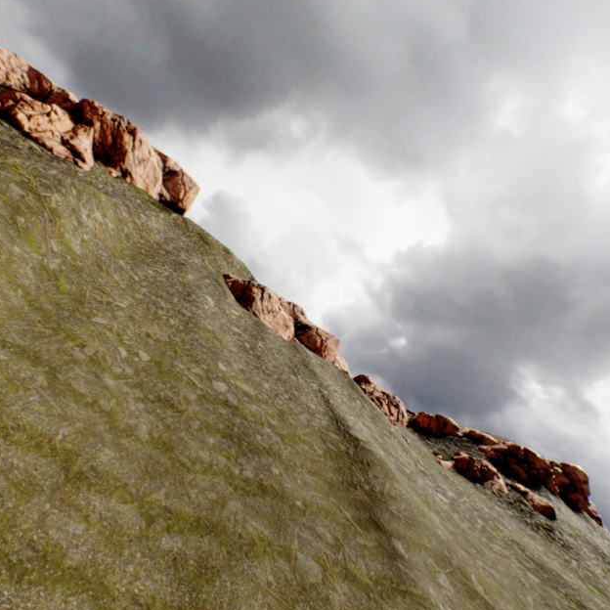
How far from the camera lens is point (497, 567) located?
74.3ft

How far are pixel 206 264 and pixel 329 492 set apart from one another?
46605 mm

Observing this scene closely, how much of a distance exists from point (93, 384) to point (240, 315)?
3061 cm

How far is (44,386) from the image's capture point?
12776 mm

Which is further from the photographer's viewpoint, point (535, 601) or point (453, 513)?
point (453, 513)

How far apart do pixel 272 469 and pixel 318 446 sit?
6.58m

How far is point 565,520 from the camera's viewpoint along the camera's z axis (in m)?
41.4

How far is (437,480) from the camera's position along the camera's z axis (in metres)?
35.4

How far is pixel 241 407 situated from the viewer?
2205 cm

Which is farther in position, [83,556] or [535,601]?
[535,601]

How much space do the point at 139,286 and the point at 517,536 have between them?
44449 millimetres

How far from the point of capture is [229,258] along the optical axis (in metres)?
71.3

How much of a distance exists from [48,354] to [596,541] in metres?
67.0

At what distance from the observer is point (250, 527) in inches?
508

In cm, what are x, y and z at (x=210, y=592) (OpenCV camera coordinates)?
(-289, 883, 968)

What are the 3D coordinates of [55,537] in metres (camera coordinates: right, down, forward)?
(-6.75, 6.28, 8.53)

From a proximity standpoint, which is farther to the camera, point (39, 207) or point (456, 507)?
point (456, 507)

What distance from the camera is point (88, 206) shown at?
29780mm

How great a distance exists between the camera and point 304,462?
65.3 ft

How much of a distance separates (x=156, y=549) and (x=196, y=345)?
17377mm

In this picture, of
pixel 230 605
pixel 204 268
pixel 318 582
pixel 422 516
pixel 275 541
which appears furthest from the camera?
pixel 204 268

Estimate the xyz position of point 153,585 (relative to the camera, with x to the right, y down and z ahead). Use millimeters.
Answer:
(-4348, 8066, 9096)

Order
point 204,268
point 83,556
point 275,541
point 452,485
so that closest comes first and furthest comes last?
1. point 83,556
2. point 275,541
3. point 452,485
4. point 204,268
